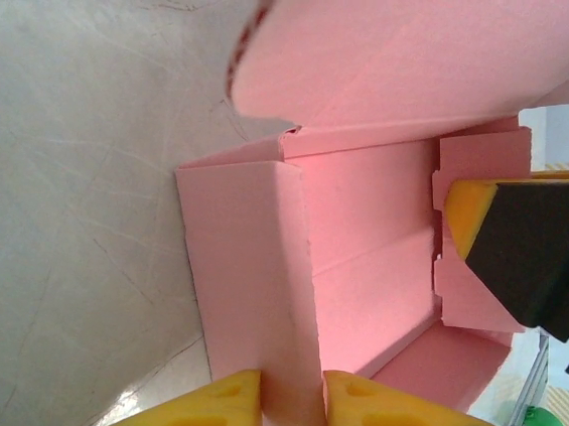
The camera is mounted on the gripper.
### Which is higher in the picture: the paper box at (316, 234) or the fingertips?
the paper box at (316, 234)

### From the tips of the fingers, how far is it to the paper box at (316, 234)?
6.2 cm

